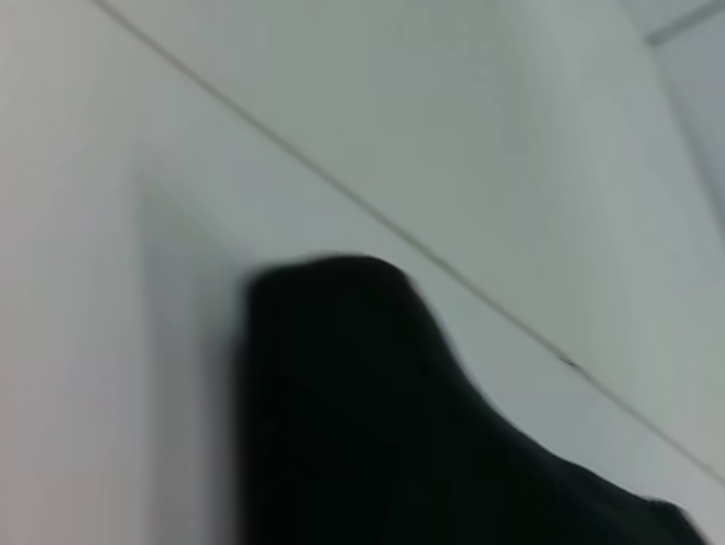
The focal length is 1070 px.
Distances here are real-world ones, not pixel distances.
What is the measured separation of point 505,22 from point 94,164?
1.450 feet

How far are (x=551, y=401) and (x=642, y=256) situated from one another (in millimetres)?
269

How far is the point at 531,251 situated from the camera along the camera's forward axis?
1.695 ft

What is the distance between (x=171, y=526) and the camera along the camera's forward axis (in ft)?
0.769

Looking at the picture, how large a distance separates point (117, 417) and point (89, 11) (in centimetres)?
11.8

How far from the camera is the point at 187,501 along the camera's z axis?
0.793 feet

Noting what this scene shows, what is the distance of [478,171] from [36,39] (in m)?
0.272

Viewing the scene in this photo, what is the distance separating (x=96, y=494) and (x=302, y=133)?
177 mm

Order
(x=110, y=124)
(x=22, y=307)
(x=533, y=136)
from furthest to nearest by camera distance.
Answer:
(x=533, y=136), (x=110, y=124), (x=22, y=307)

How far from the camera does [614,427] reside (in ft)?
1.663

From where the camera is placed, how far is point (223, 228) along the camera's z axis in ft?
0.984

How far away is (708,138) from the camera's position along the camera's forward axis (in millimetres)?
1003

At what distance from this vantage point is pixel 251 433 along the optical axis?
267 millimetres

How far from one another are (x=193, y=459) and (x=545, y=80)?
489mm

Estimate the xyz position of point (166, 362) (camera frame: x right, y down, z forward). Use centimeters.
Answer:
(-4.6, 2.1, 25.5)

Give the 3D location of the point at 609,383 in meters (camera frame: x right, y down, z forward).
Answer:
(0.120, 0.054, 0.526)

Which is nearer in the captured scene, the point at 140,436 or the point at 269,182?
the point at 140,436

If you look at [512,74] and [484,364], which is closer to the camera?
[484,364]

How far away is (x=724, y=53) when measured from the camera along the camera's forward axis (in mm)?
1024

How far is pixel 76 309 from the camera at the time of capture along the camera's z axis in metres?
0.237

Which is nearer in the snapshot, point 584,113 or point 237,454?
point 237,454

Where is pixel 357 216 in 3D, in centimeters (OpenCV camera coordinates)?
(-0.2, -2.0, 37.5)

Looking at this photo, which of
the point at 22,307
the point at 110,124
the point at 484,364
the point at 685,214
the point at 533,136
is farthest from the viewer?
the point at 685,214
